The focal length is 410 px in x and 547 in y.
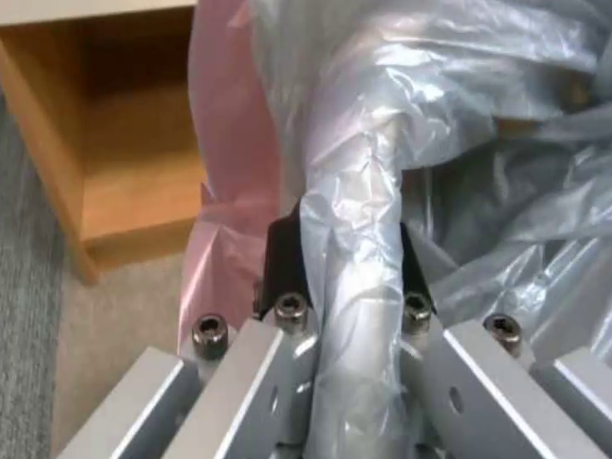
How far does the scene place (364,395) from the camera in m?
0.09

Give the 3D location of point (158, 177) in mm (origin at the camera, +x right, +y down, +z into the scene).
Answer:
(-190, -50, 510)

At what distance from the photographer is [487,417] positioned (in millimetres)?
76

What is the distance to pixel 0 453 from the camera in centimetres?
40.7

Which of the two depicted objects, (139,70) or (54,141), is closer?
(54,141)

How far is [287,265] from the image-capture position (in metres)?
0.11

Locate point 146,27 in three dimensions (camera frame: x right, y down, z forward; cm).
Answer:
(-26.0, -24.7, 63.7)

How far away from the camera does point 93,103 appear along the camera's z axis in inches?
21.94

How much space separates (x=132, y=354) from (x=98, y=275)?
9.5 cm

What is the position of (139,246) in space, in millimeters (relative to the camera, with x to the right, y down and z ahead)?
(-210, 16, 501)

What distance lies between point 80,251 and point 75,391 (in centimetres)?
11.7

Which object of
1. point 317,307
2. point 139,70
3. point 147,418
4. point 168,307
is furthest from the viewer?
point 139,70

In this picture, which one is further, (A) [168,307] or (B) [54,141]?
(A) [168,307]

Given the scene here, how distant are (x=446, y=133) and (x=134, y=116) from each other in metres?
0.52

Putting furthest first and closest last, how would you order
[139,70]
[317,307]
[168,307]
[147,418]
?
[139,70]
[168,307]
[317,307]
[147,418]

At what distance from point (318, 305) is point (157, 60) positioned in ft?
1.98

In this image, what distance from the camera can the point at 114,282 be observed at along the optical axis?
1.658 ft

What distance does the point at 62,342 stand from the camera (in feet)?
1.53

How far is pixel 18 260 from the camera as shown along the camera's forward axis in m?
0.51

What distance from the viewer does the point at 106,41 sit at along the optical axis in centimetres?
62.2

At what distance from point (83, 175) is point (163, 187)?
99mm

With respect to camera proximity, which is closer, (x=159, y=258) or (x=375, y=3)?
(x=375, y=3)

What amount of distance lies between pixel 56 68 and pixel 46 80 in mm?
45
